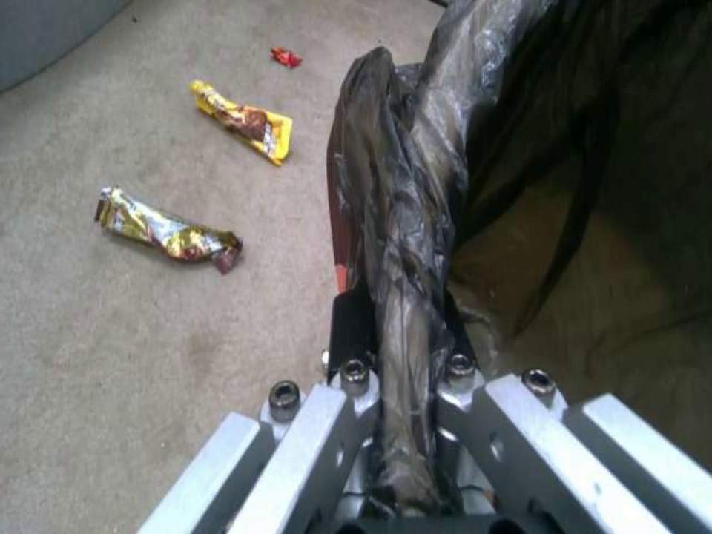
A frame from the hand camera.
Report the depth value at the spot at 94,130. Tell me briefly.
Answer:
It's roughly 0.610m from the lens.
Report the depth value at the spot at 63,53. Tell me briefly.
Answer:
It's roughly 0.680m from the lens.
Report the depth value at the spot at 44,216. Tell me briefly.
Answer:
It's roughly 0.502m from the lens.
